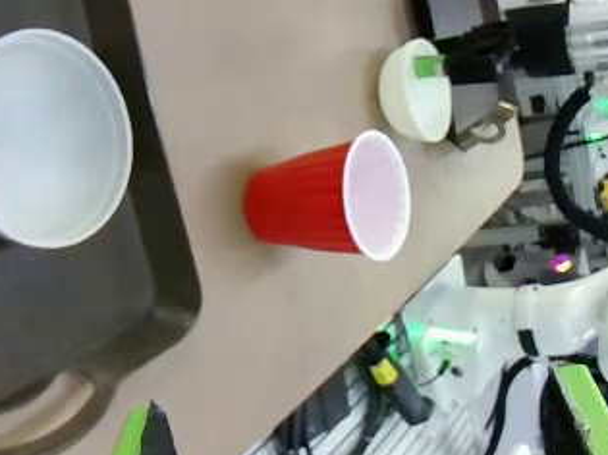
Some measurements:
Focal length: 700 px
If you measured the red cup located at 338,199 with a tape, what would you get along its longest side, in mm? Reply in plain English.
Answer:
Probably 126 mm.
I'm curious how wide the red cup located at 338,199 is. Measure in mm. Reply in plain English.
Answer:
Maybe 80 mm.
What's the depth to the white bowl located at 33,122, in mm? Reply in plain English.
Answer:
368 mm, roughly.
